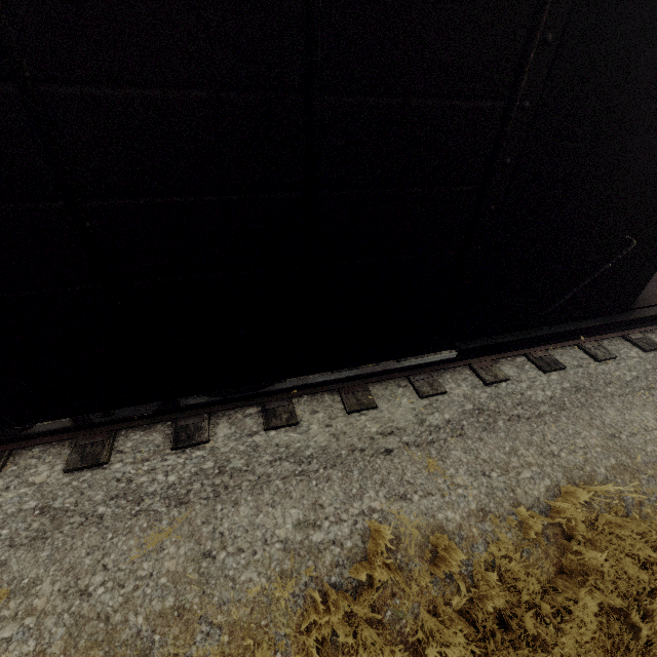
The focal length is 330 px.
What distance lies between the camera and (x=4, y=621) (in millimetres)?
2611

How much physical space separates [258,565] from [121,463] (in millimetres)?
1820

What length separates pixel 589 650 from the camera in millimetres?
3006

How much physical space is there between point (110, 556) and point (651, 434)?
6.38m

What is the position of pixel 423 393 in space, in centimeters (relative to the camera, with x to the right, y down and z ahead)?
(128, 88, 443)

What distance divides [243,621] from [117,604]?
41.6 inches

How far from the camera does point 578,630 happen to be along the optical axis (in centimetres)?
285

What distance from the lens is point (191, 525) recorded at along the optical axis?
323 cm

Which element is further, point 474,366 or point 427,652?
point 474,366

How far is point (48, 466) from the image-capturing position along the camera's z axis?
11.4 feet

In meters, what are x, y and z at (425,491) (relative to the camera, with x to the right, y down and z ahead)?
(1.06, 1.77, 3.58)

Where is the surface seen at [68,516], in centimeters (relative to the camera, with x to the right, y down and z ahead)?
(-252, 182, 318)

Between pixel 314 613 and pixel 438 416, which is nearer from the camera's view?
pixel 314 613

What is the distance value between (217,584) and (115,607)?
806 millimetres

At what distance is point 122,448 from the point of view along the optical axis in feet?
12.1

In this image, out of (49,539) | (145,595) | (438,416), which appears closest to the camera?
(145,595)

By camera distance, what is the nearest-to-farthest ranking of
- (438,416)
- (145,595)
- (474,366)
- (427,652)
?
(427,652) → (145,595) → (438,416) → (474,366)

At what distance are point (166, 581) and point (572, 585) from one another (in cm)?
382

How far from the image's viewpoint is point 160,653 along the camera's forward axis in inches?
103

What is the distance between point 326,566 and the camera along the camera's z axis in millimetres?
3051

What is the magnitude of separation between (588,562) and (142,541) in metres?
4.28

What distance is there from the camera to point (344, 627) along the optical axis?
268 centimetres

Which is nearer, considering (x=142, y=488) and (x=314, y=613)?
(x=314, y=613)
